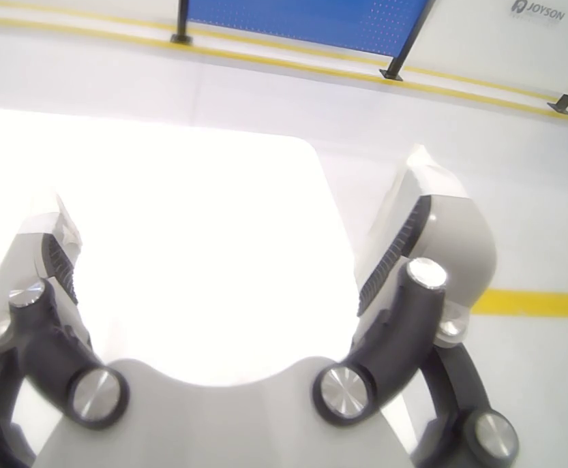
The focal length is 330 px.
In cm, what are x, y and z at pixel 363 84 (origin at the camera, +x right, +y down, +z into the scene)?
(51.6, -94.9, 206.3)

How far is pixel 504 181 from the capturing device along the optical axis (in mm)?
1800

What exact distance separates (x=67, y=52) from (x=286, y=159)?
71.83 inches

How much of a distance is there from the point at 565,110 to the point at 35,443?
136.67 inches

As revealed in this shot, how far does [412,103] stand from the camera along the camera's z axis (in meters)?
2.069

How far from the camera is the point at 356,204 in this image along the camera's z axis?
142.7 cm

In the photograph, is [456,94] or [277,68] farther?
[456,94]

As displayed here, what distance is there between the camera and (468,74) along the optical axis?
229.7 centimetres

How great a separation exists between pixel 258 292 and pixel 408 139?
5.721 ft

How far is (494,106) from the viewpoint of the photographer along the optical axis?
7.663 ft

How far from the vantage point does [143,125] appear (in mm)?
405

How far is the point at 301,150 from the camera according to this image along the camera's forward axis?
455mm

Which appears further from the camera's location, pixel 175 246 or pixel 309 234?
pixel 309 234

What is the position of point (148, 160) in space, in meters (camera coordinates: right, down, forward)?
(-0.163, -0.087, 0.372)

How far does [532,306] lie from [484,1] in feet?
5.732

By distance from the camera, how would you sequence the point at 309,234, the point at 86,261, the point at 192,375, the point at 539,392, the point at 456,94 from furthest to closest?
the point at 456,94 > the point at 539,392 > the point at 309,234 > the point at 86,261 > the point at 192,375

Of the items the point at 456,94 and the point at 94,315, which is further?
the point at 456,94

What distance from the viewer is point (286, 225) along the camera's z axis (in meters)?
0.368

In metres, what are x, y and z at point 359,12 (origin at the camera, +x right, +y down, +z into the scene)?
(0.471, -1.331, 1.858)

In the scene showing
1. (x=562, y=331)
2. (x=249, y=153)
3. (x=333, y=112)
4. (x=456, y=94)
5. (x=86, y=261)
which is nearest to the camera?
(x=86, y=261)

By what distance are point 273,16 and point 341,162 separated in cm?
106.7

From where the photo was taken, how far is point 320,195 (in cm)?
41.1

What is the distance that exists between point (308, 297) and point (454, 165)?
172.7 centimetres
